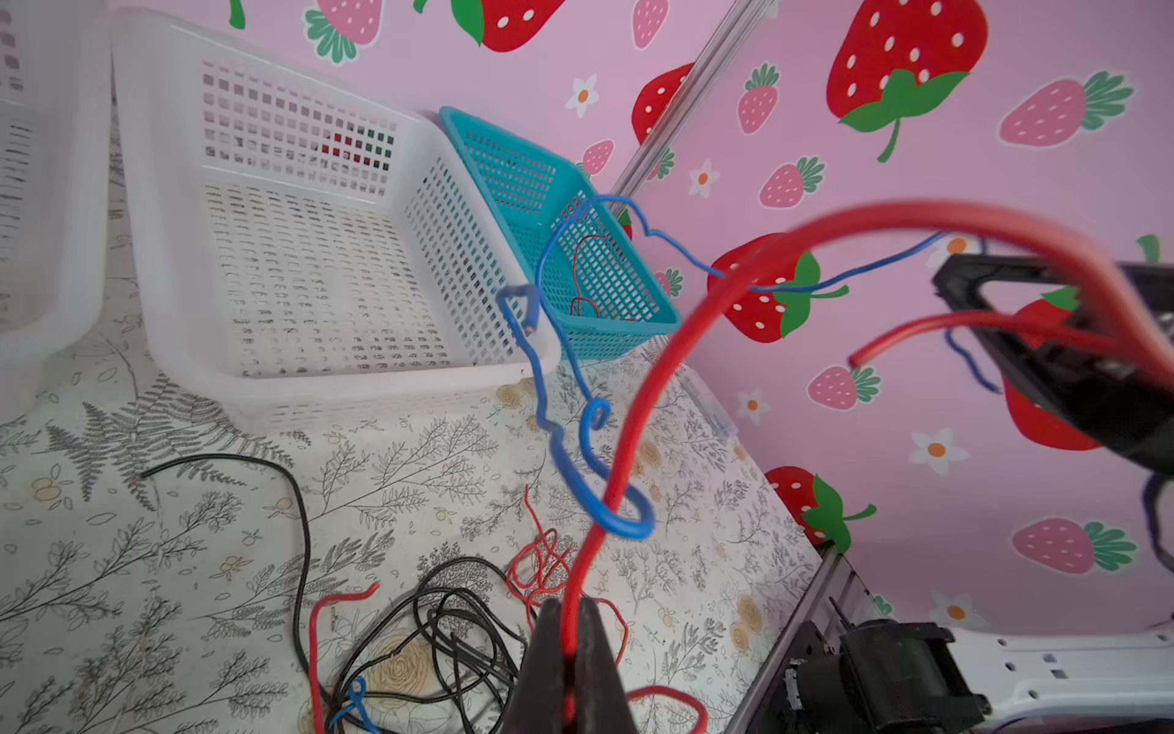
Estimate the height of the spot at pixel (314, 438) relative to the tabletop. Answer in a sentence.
Measured up from the tabletop, the spot at pixel (314, 438) is at 0.000 m.

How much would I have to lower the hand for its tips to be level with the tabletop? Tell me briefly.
The tool tip's height over the tabletop is 0.230 m.

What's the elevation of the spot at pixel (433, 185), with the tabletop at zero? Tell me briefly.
The spot at pixel (433, 185) is 0.066 m above the tabletop.

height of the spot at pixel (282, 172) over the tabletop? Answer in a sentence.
Measured up from the tabletop, the spot at pixel (282, 172) is at 0.018 m.

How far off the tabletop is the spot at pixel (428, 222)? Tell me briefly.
The spot at pixel (428, 222) is 0.039 m above the tabletop.

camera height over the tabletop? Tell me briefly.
The camera is 0.317 m above the tabletop.

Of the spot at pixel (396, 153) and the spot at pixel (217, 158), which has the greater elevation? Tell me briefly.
The one that's higher is the spot at pixel (396, 153).

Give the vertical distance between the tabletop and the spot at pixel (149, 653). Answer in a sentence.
Relative to the tabletop, the height of the spot at pixel (149, 653) is 0.000 m.

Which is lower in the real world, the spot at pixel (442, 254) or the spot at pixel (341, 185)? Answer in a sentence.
Of the spot at pixel (442, 254) and the spot at pixel (341, 185), the spot at pixel (341, 185) is lower.

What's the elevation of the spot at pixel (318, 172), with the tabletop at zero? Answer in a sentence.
Relative to the tabletop, the height of the spot at pixel (318, 172) is 0.025 m.

